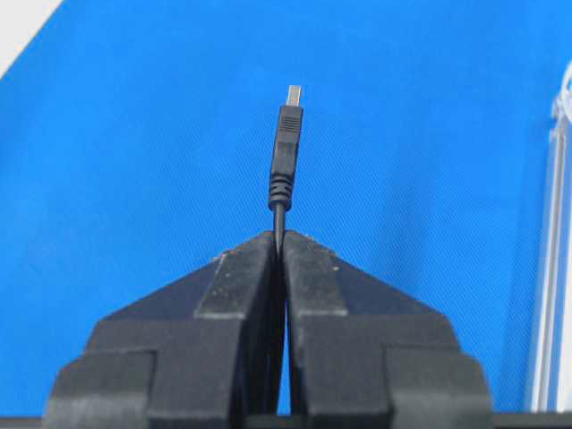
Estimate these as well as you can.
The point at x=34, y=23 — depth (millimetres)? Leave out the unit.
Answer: 309
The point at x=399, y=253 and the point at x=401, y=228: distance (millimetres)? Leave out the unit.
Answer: 12
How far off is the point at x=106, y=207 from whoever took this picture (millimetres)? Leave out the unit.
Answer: 248
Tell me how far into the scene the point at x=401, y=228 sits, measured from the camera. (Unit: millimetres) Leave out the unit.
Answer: 242
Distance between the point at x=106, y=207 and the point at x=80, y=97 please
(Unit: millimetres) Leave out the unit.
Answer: 67
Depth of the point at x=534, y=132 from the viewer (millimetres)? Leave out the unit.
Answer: 271
